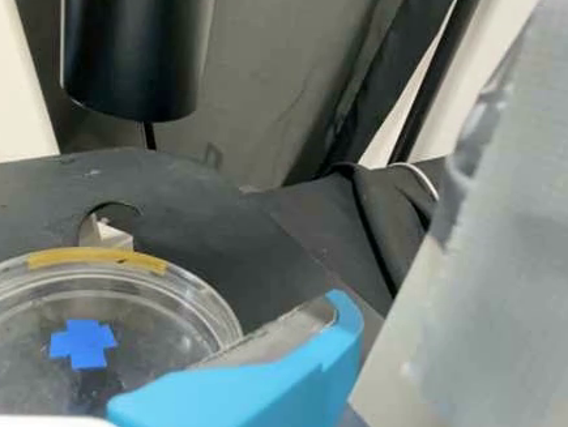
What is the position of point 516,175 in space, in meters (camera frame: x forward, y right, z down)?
(0.066, 0.026, -0.004)

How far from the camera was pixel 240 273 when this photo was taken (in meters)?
0.260

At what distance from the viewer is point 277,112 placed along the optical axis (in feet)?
3.484

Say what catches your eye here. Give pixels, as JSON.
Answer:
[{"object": "round petri dish", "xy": [12, 354]}]

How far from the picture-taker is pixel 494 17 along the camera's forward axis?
3.317 feet

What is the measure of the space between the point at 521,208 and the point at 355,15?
1013 millimetres

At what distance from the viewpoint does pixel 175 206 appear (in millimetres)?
292

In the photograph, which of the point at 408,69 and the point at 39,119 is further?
the point at 408,69

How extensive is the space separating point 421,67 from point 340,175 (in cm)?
38.5

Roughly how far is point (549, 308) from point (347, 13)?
3.319 ft

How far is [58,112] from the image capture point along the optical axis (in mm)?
978

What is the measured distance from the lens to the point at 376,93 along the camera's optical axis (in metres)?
1.119

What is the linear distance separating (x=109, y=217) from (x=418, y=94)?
93.4 centimetres

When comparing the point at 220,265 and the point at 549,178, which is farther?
the point at 220,265

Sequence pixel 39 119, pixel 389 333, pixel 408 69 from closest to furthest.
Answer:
pixel 389 333 < pixel 39 119 < pixel 408 69

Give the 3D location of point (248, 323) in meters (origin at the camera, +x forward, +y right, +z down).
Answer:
(0.235, -0.015, 0.046)

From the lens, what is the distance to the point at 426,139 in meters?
1.157

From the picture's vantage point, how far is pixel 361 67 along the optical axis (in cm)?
108.5
